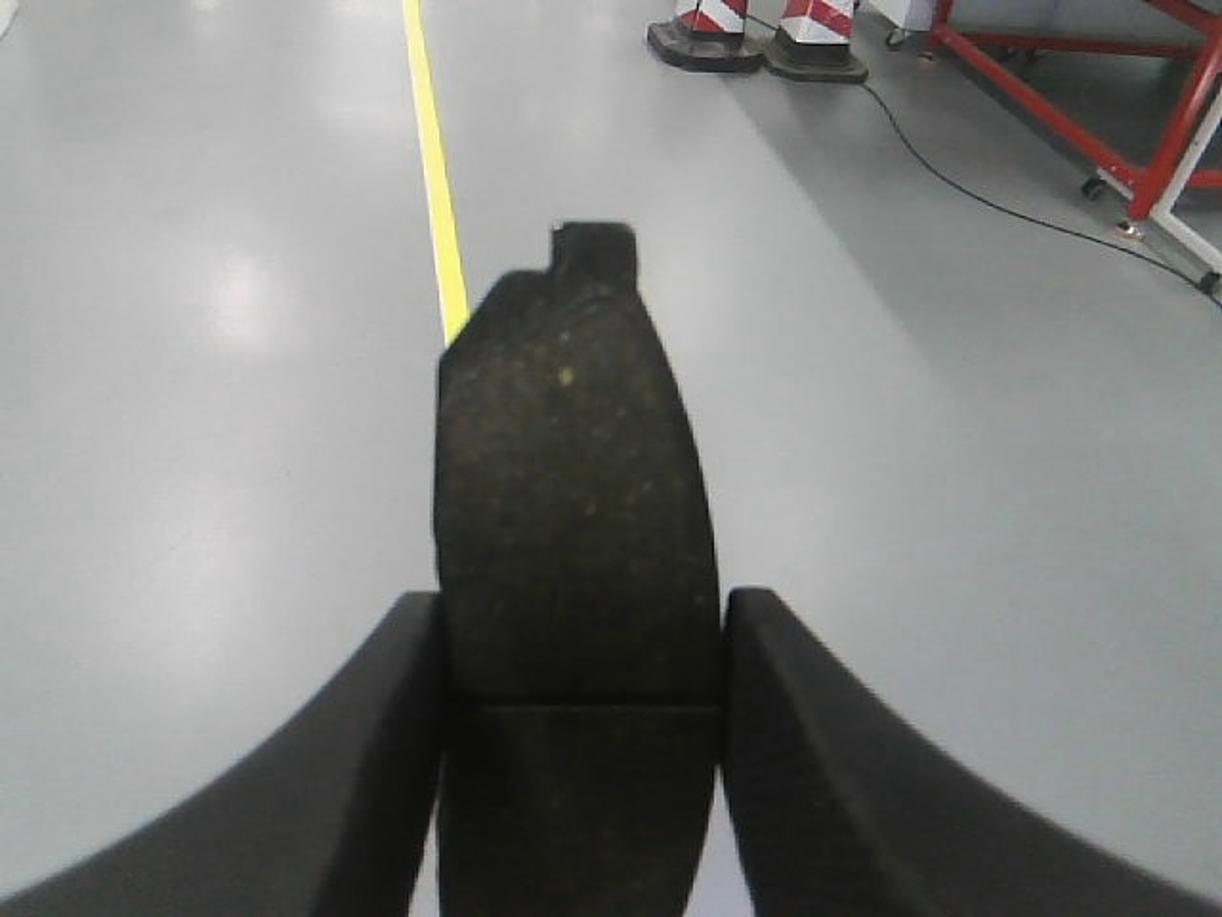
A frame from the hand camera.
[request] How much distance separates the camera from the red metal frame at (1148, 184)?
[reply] 257.9 centimetres
